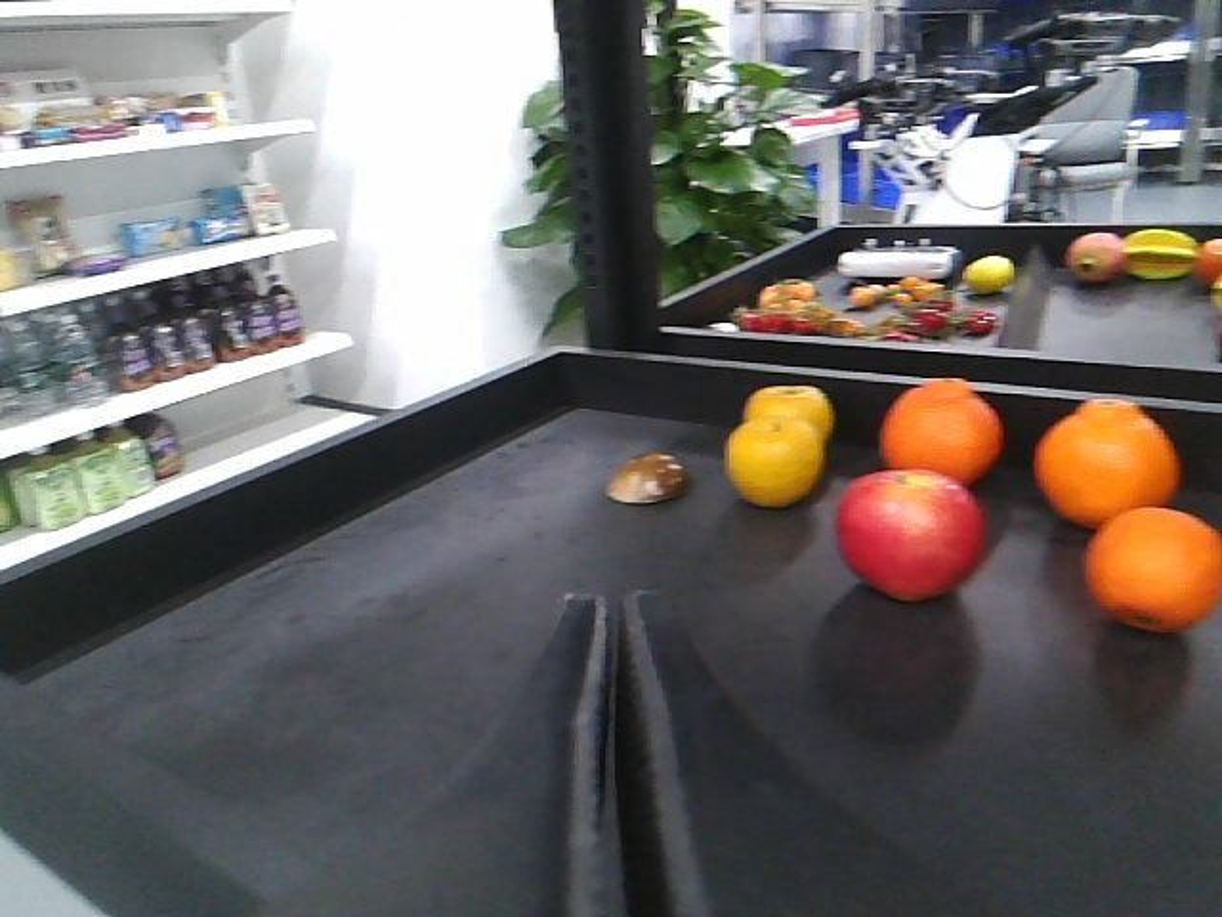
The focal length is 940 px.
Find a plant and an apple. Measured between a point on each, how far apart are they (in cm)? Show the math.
Plant: pixel (732, 191), depth ~ 234.3 cm
Apple: pixel (909, 526), depth ~ 62.5 cm
Offset in the image plane ~ 66.5 cm
Depth offset = 234.3 - 62.5 = 171.8 cm
Distance = sqrt(offset in the image plane**2 + depth offset**2) = sqrt(66.5**2 + 171.8**2) = 184.2 cm
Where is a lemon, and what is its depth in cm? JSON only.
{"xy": [990, 272], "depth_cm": 141.6}
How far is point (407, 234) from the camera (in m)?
2.722
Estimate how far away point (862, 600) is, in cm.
66.8
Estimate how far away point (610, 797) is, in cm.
22.9
